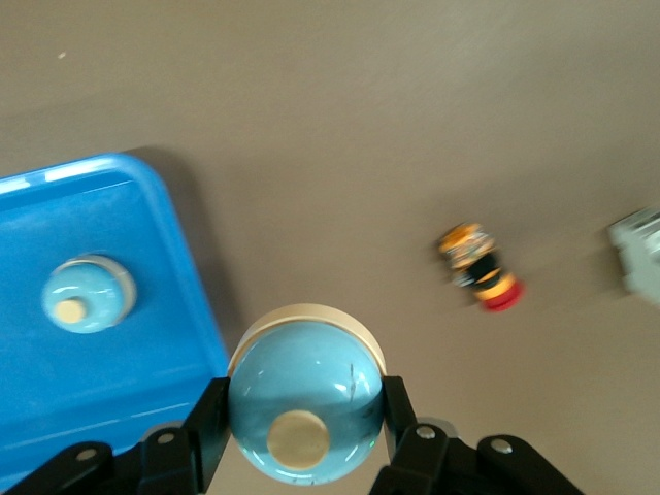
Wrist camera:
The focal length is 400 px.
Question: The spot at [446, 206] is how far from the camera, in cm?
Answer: It's about 34.7 cm away.

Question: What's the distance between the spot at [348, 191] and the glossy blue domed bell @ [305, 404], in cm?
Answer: Close to 23.2 cm.

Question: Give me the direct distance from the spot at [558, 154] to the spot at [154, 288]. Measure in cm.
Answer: Estimated: 36.9 cm.

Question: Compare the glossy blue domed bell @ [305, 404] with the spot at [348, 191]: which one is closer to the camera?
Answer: Should be the glossy blue domed bell @ [305, 404].

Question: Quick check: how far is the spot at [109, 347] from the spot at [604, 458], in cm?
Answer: Just about 54.5 cm.

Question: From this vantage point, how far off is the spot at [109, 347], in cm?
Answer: Around 36.4 cm.

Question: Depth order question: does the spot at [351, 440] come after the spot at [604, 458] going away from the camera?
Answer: nope

